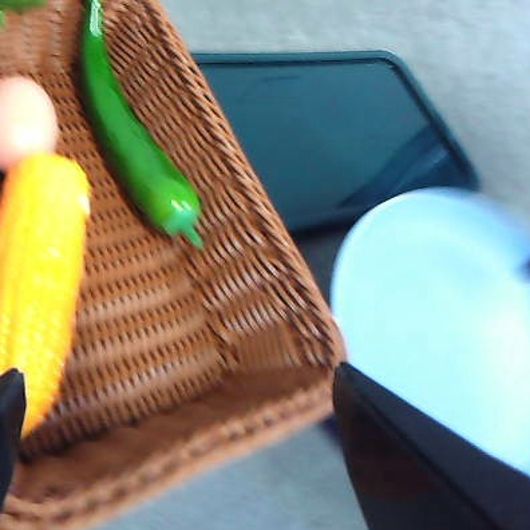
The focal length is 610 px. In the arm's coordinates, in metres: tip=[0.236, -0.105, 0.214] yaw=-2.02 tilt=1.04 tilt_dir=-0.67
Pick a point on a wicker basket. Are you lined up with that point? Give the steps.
Wicker basket: pixel (146, 451)
Going straight down, the gripper lands at: (62, 524)
Gap right in the picture ≈ 0.034 m
Gap up in the picture ≈ 0.033 m
Picture right, in the arm's axes = (cos(yaw), sin(yaw)) = (cos(-2.02), sin(-2.02)) = (-0.434, -0.901)
Picture up, in the arm's axes = (-sin(yaw), cos(yaw)) = (0.901, -0.434)
Move = gap right · picture right + gap up · picture up = 0.034 · (-0.434, -0.901) + 0.033 · (0.901, -0.434) = (0.015, -0.045) m
Target = tip + move = (0.236, -0.105) + (0.015, -0.045) = (0.251, -0.150) m
Distance to move = √(0.015² + (-0.045)²) = 0.047 m
Lined up (within 0.02 m)? 0.047 ≥ 0.02, so no
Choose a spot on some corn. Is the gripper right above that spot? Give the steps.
Corn: pixel (31, 283)
Going straight down, the gripper lands at: (62, 524)
Gap right in the picture ≈ -0.026 m
Gap up in the picture ≈ 0.100 m
Picture right, in the arm's axes = (cos(yaw), sin(yaw)) = (cos(-2.02), sin(-2.02)) = (-0.434, -0.901)
Picture up, in the arm's axes = (-sin(yaw), cos(yaw)) = (0.901, -0.434)
Move = gap right · picture right + gap up · picture up = -0.026 · (-0.434, -0.901) + 0.100 · (0.901, -0.434) = (0.101, -0.020) m
Target = tip + move = (0.236, -0.105) + (0.101, -0.020) = (0.337, -0.125) m
Distance to move = √(0.101² + (-0.020)²) = 0.103 m
Lined up (within 0.02 m)? 0.103 ≥ 0.02, so no
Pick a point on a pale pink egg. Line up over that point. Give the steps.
Pale pink egg: pixel (18, 118)
Going straight down, the gripper lands at: (62, 524)
Gap right in the picture ≈ -0.046 m
Gap up in the picture ≈ 0.200 m
Picture right, in the arm's axes = (cos(yaw), sin(yaw)) = (cos(-2.02), sin(-2.02)) = (-0.434, -0.901)
Picture up, in the arm's axes = (-sin(yaw), cos(yaw)) = (0.901, -0.434)
Move = gap right · picture right + gap up · picture up = -0.046 · (-0.434, -0.901) + 0.200 · (0.901, -0.434) = (0.200, -0.045) m
Target = tip + move = (0.236, -0.105) + (0.200, -0.045) = (0.436, -0.150) m
Distance to move = √(0.200² + (-0.045)²) = 0.205 m
Already lined up (within 0.02 m)? 0.205 ≥ 0.02, so no
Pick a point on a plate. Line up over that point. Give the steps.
Plate: pixel (453, 331)
Going straight down, the gripper lands at: (62, 524)
Gap right in the picture ≈ 0.271 m
Gap up in the picture ≈ 0.155 m
Picture right, in the arm's axes = (cos(yaw), sin(yaw)) = (cos(-2.02), sin(-2.02)) = (-0.434, -0.901)
Picture up, in the arm's axes = (-sin(yaw), cos(yaw)) = (0.901, -0.434)
Move = gap right · picture right + gap up · picture up = 0.271 · (-0.434, -0.901) + 0.155 · (0.901, -0.434) = (0.022, -0.311) m
Target = tip + move = (0.236, -0.105) + (0.022, -0.311) = (0.258, -0.416) m
Distance to move = √(0.022² + (-0.311)²) = 0.312 m
Already lined up (within 0.02 m)? 0.312 ≥ 0.02, so no
